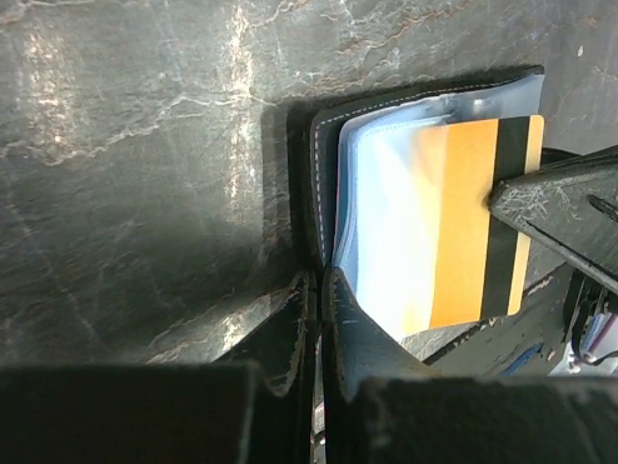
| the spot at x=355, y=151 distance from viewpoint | 6 inches |
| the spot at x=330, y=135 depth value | 5 inches |
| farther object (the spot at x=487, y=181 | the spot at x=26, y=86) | the spot at x=487, y=181 |
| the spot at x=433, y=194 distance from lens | 7 inches |
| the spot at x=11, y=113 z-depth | 3 inches |
